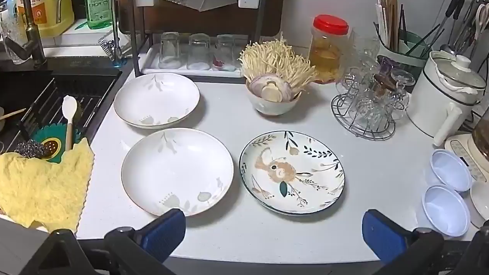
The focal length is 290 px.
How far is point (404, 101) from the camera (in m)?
0.628
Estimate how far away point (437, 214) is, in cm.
50.6
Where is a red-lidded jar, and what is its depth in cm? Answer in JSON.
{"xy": [329, 31], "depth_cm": 67.3}
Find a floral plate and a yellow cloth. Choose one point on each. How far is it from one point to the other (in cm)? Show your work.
Floral plate: pixel (289, 170), depth ~ 51.7 cm
Yellow cloth: pixel (38, 191), depth ~ 37.5 cm
Difference in the image plane ~ 44.1 cm
Depth difference = 51.7 - 37.5 = 14.2 cm
Distance = sqrt(difference in the image plane**2 + depth difference**2) = sqrt(44.1**2 + 14.2**2) = 46.3 cm
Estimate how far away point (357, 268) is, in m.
0.422
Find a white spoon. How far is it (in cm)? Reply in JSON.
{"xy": [70, 105], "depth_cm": 60.3}
